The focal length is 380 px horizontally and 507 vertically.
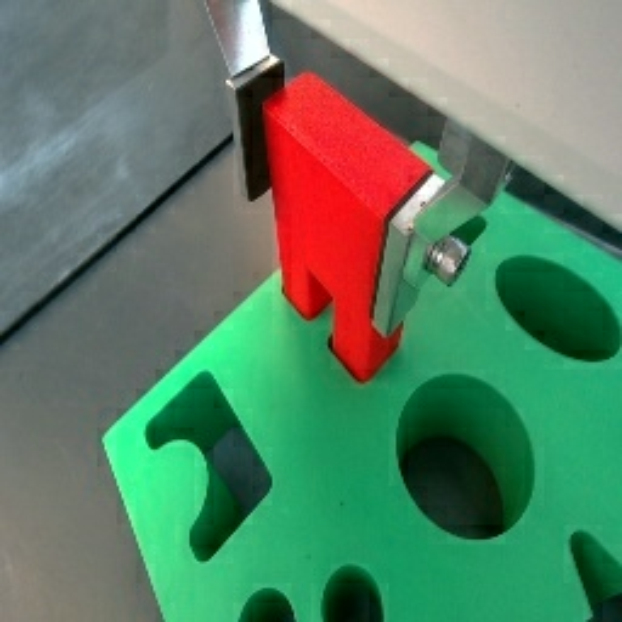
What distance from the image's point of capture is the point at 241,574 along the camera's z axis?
0.143 metres

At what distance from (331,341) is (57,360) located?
221 millimetres

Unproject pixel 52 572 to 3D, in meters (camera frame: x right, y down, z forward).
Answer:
(-0.141, 0.110, 0.211)

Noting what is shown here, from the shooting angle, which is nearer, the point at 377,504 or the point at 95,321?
the point at 377,504

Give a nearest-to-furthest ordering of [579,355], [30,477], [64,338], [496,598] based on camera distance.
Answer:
1. [496,598]
2. [579,355]
3. [30,477]
4. [64,338]

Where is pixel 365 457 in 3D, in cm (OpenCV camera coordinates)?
(2.6, 4.6, 15.7)

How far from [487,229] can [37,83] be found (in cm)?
36.4

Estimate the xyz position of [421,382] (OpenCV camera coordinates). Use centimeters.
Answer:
(5.2, 2.4, 16.9)

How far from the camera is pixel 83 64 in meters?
0.334

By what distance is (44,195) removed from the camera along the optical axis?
315mm

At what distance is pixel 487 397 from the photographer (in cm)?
16.9

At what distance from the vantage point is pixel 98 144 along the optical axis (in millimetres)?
333

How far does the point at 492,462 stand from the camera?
0.609 feet

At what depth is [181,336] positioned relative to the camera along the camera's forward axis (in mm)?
273

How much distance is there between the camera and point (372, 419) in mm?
164

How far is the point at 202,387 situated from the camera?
0.199 m

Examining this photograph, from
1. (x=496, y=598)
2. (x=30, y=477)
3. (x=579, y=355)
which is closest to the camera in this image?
(x=496, y=598)

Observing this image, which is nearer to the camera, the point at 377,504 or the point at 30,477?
the point at 377,504

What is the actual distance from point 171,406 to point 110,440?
30 millimetres

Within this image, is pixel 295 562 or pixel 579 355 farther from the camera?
pixel 579 355

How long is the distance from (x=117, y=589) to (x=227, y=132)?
0.303 m

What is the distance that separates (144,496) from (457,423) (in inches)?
5.94

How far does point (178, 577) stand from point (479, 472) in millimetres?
148
